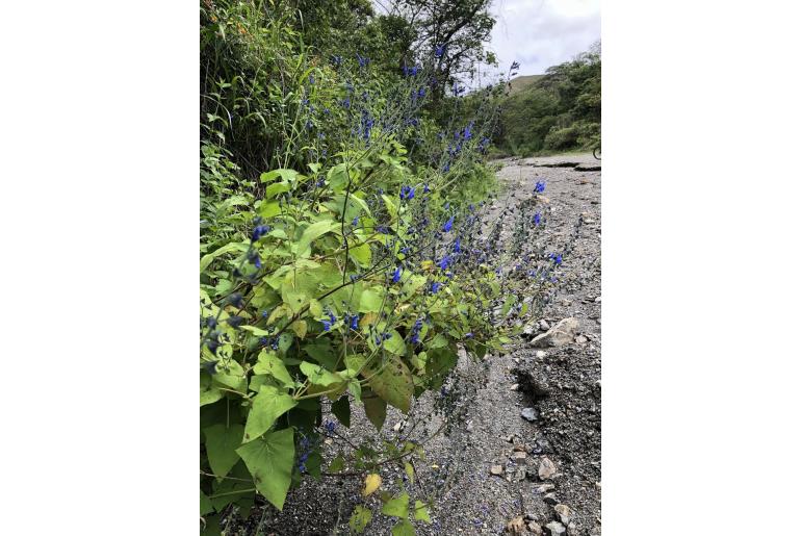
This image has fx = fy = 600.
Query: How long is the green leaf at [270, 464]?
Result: around 0.3 feet
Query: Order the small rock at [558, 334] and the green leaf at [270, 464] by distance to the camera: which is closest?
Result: the green leaf
